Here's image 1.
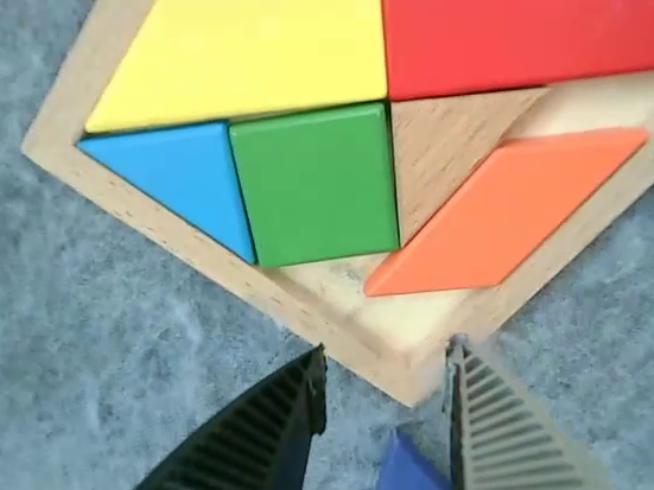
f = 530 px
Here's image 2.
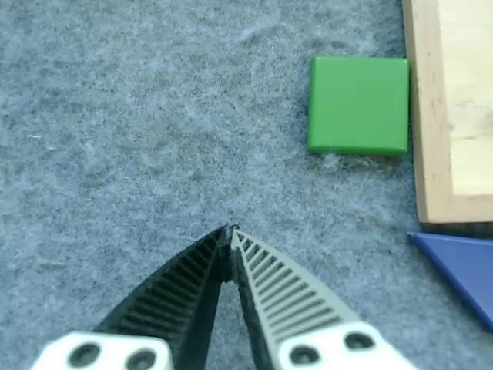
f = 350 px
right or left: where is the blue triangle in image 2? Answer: right
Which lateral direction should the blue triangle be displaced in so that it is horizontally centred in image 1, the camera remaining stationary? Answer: right
